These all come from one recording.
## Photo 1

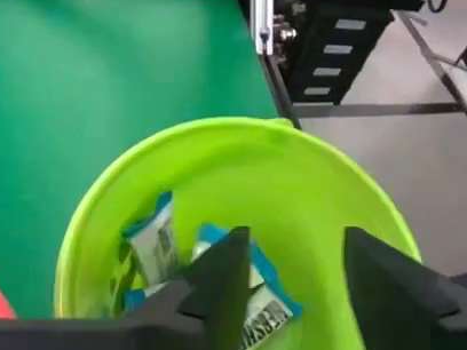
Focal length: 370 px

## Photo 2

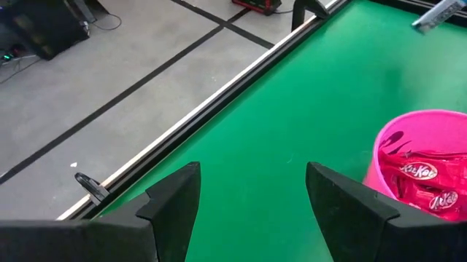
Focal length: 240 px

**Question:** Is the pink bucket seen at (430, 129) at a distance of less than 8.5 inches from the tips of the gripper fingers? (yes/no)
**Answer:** no

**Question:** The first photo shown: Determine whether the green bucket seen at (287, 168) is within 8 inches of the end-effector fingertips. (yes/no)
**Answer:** yes

